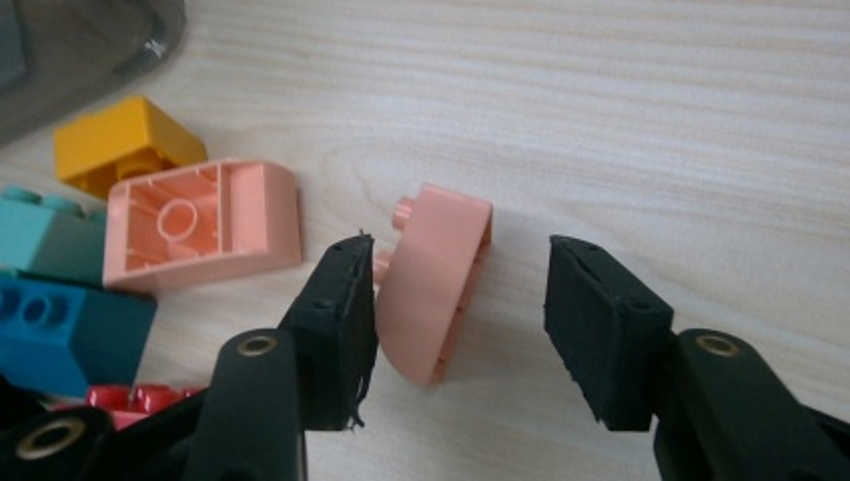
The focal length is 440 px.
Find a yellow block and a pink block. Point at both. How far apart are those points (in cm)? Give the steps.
Yellow block: at (125, 141), depth ≈ 13.2 cm
Pink block: at (436, 279), depth ≈ 9.8 cm
Difference across the image ≈ 10.2 cm
Depth difference = 13.2 − 9.8 = 3.4 cm
Total distance = √(difference across the image² + depth difference²) = √(10.2² + 3.4²) = 10.8 cm
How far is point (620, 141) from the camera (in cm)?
14.3
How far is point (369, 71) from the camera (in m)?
0.164
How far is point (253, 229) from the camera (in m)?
0.131
